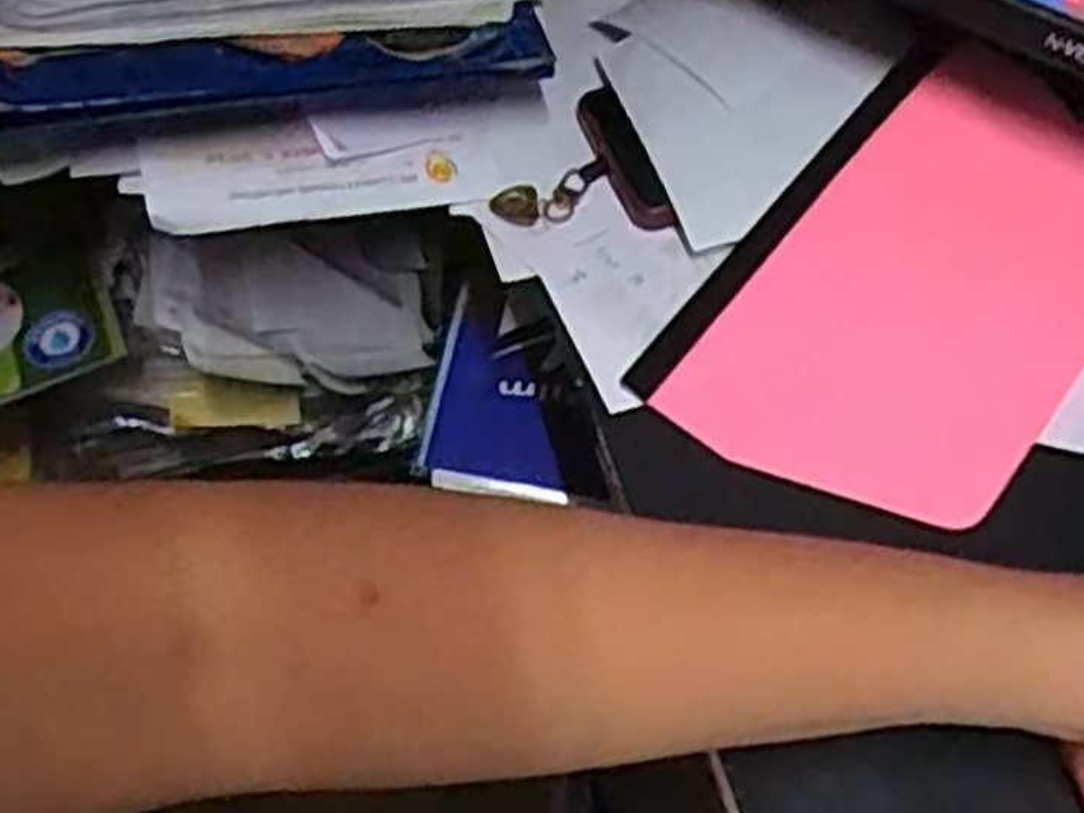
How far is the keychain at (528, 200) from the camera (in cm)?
48.3
